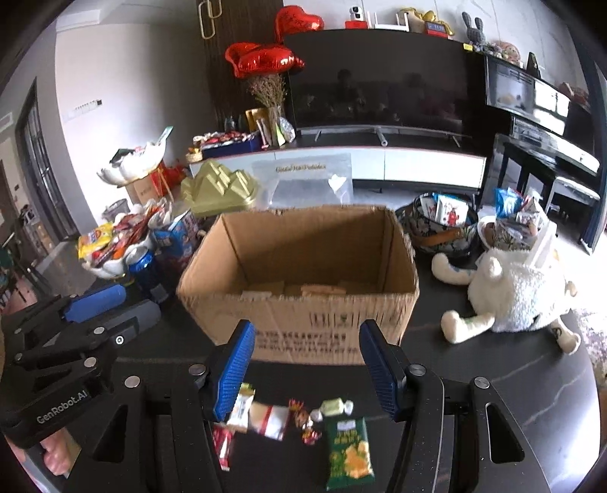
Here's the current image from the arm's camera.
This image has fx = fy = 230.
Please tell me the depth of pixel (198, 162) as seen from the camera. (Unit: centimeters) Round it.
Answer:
About 136 centimeters
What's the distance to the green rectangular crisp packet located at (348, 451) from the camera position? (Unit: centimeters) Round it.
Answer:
About 19 centimeters
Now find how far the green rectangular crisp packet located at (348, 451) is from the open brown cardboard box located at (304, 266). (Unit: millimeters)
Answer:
About 271 millimeters
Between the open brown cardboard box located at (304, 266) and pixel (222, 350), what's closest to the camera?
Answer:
Pixel (222, 350)
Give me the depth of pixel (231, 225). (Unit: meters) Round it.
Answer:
About 0.32 meters
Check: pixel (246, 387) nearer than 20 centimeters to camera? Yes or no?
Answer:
No
